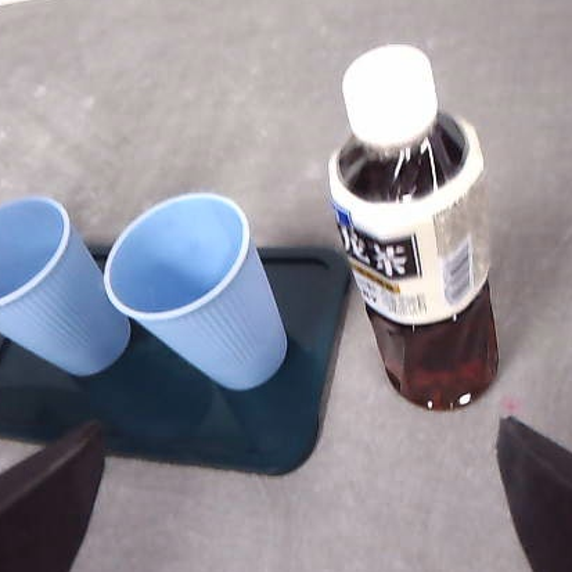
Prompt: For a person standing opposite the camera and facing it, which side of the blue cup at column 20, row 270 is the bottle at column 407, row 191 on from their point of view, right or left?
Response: Left

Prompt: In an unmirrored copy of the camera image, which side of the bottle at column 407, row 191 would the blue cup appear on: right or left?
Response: Left

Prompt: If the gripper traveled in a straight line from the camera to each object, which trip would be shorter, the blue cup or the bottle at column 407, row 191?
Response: The bottle

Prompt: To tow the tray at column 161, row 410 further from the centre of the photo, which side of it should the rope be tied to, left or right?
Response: Left

